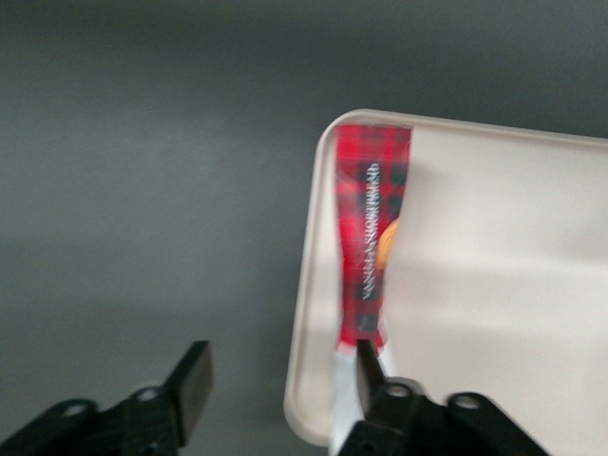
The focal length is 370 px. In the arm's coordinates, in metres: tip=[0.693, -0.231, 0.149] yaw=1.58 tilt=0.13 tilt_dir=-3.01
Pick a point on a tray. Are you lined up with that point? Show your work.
Tray: at (494, 284)
Going straight down, the gripper lands at: (293, 291)
Error right in the image ≈ 0.161 m
Error up in the image ≈ 0.004 m
Image right, in the arm's axes = (cos(yaw), sin(yaw)) = (cos(1.58), sin(1.58)) = (-0.009, 1.000)
Image up, in the arm's axes = (-sin(yaw), cos(yaw)) = (-1.000, -0.009)
Move = error right * image right + error up * image up = 0.161 * (-0.009, 1.000) + 0.004 * (-1.000, -0.009) = (-0.005, 0.161) m
Goal = tip + move = (0.693, -0.231) + (-0.005, 0.161) = (0.688, -0.070) m
Length of the move = sqrt((-0.005)^2 + 0.161^2) = 0.161 m
Lined up (within 0.02 m)? 0.161 >= 0.02, so no
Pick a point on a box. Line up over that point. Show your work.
Box: at (371, 237)
Going straight down, the gripper lands at: (293, 291)
Error right in the image ≈ 0.045 m
Error up in the image ≈ 0.049 m
Image right, in the arm's axes = (cos(yaw), sin(yaw)) = (cos(1.58), sin(1.58)) = (-0.009, 1.000)
Image up, in the arm's axes = (-sin(yaw), cos(yaw)) = (-1.000, -0.009)
Move = error right * image right + error up * image up = 0.045 * (-0.009, 1.000) + 0.049 * (-1.000, -0.009) = (-0.049, 0.045) m
Goal = tip + move = (0.693, -0.231) + (-0.049, 0.045) = (0.644, -0.186) m
Length of the move = sqrt((-0.049)^2 + 0.045^2) = 0.067 m
Lined up before the move (within 0.02 m)? 0.067 >= 0.02, so no
